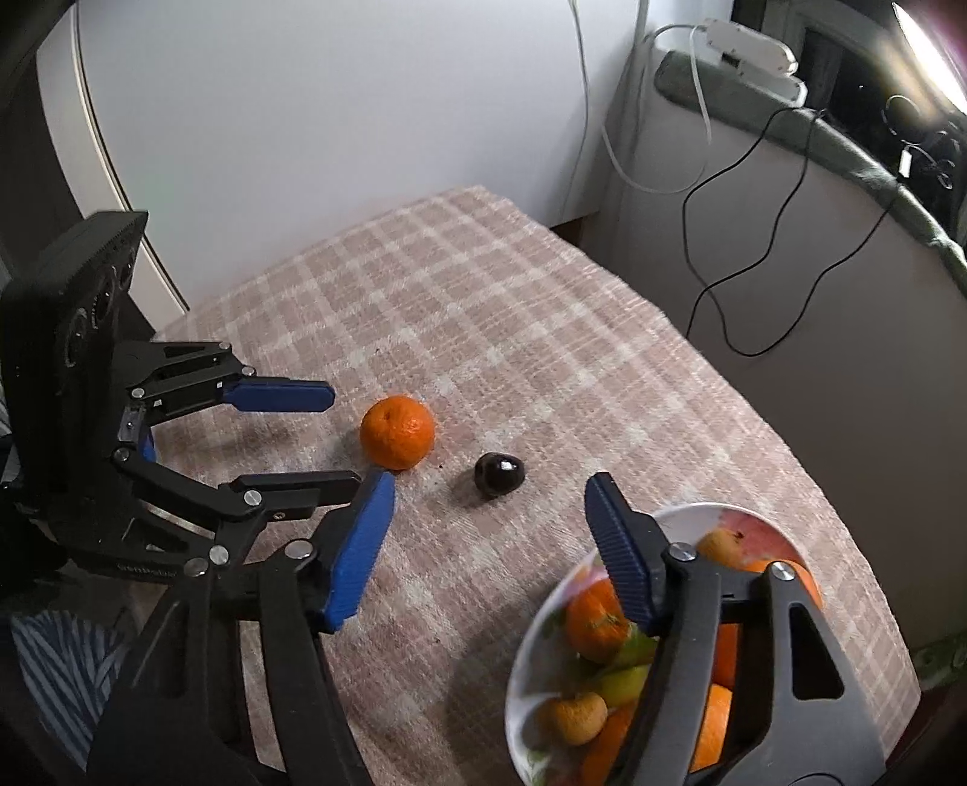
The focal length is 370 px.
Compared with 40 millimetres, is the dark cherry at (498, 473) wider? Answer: No.
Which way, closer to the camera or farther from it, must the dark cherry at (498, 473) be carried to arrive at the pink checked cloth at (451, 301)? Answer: Farther.
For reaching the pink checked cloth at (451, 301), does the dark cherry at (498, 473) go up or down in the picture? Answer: Up.
